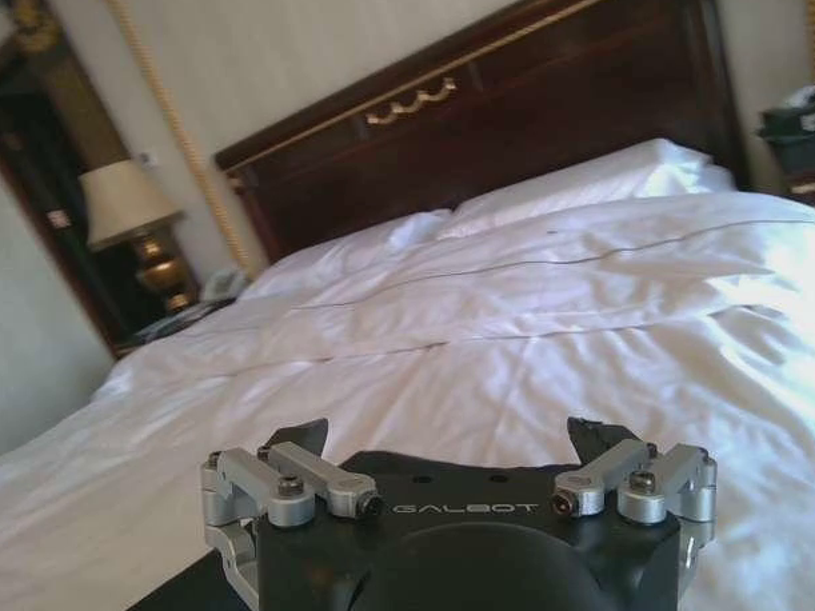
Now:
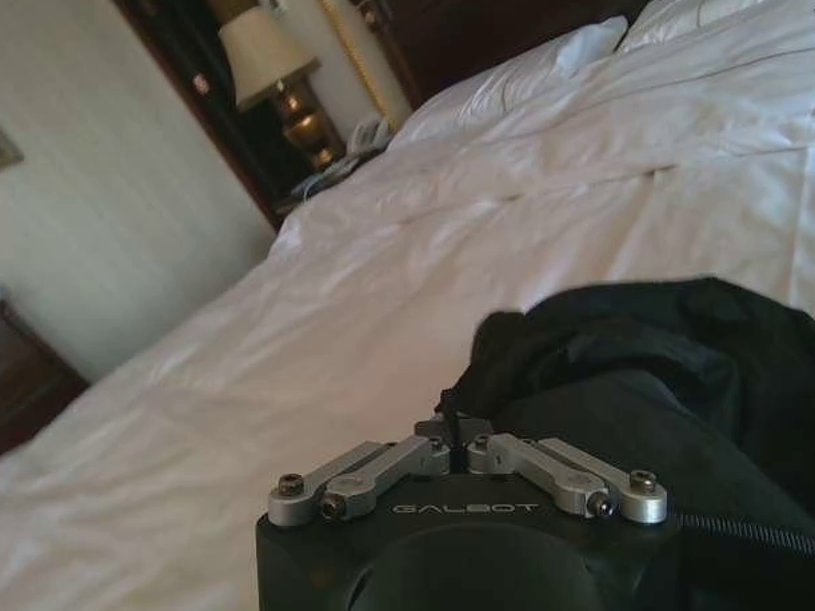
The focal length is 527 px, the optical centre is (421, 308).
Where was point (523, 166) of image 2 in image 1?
[335, 331]
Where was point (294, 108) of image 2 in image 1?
[151, 254]
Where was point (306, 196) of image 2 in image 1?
[148, 340]
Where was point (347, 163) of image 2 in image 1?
[200, 309]
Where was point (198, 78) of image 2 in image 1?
[56, 213]
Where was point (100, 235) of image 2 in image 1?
out of view
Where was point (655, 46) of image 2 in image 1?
[455, 240]
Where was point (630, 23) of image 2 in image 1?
[451, 215]
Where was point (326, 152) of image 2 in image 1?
[180, 297]
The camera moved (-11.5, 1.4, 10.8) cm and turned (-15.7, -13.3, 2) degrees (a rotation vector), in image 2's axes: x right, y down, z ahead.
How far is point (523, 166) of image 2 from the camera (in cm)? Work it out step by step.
Match in image 1: (335, 331)
Lens distortion: small
Without the rotation = (335, 331) rotated by (15.7, 13.3, -2) degrees = (457, 185)
Parallax in x = 457 - 523 = -66 px
Pixels from centre = 457 - 421 = 36 px
Depth = (focal length * move right - pixels from centre * move ahead) / parallax = (527 * (-11.5) - 36 * 10.8) / (-66) = (-6060.5 - 388.8) / (-66) = -6449.3 / (-66) = 97.7 cm
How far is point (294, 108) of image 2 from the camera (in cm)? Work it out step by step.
Match in image 1: (151, 254)
Lens distortion: small
Without the rotation = (151, 254) rotated by (15.7, 13.3, -2) degrees = (276, 119)
Parallax in x = 276 - 294 = -18 px
Pixels from centre = 276 - 421 = -145 px
Depth = (focal length * move right - pixels from centre * move ahead) / parallax = (527 * (-11.5) - (-145) * 10.8) / (-18) = (-6060.5 - (-1566)) / (-18) = -4494.5 / (-18) = 249.7 cm
